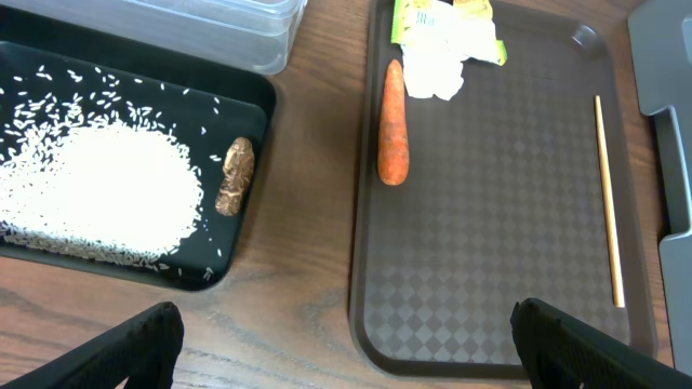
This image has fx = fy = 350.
Sweeping a vertical line from the image's left edge toward its right, would it reach the orange carrot at <393, 156> before the chopstick at <616, 270>?
yes
Would the chopstick at <616, 270> survive a crop that discards the left half of the image?
yes
In a NumPy image array indexed as img[row, col] with row 0 at the top, is the row index of the chopstick at <616, 270> larger than that of the orange carrot at <393, 156>?
yes
If this image were projected onto a see-through screen, is the black tray at <479, 238> on the right or left for viewers behind the screen?
left
Is the black tray at <479, 238> closest to the left or right edge of the photo?
right
